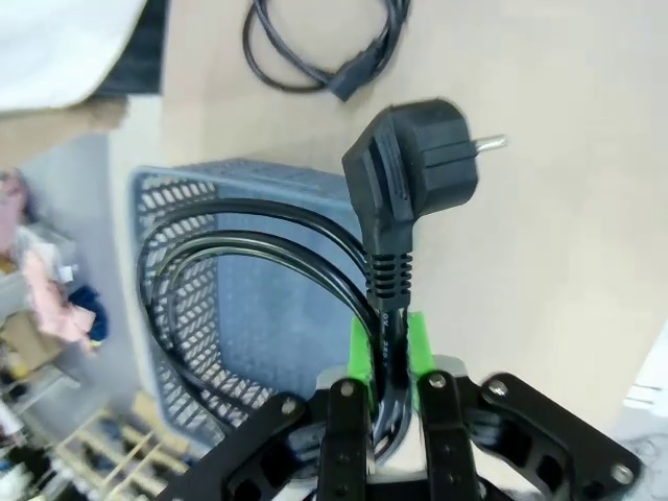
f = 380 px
[INFO] farthest of point 646,166 and the plug at 413,172: point 646,166
[INFO] further back: point 109,140 or point 401,315: point 109,140
[INFO] farther item, point 627,82 vs point 344,329: point 344,329
[INFO] point 80,266–the plug at 413,172 distance (inches): 95.8
[INFO] point 158,442 camera depth (inches): 90.1
[INFO] point 80,266 distance from viewpoint (inches): 77.1
